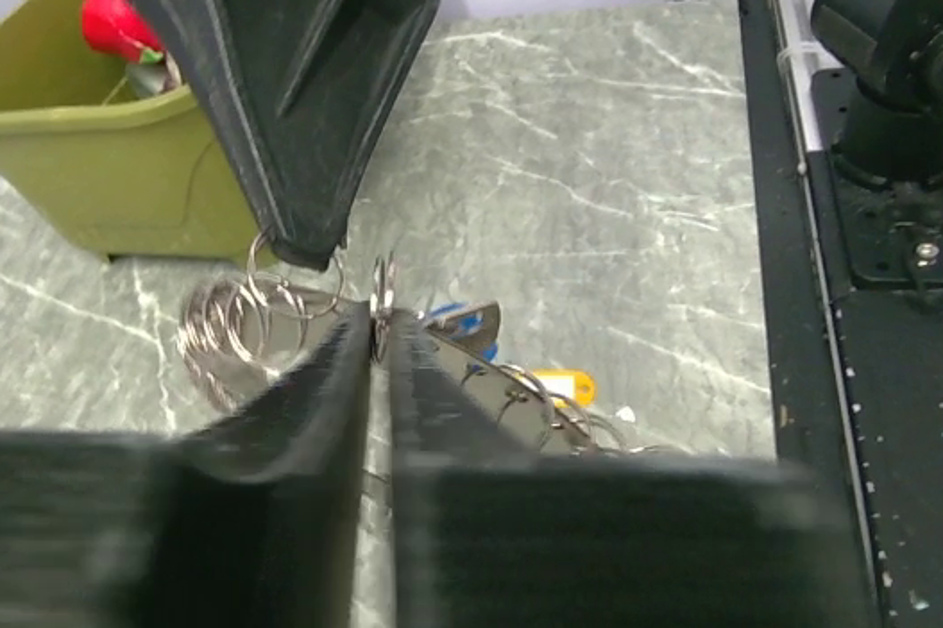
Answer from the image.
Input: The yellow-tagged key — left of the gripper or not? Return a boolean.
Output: False
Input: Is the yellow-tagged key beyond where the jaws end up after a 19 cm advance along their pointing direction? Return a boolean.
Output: False
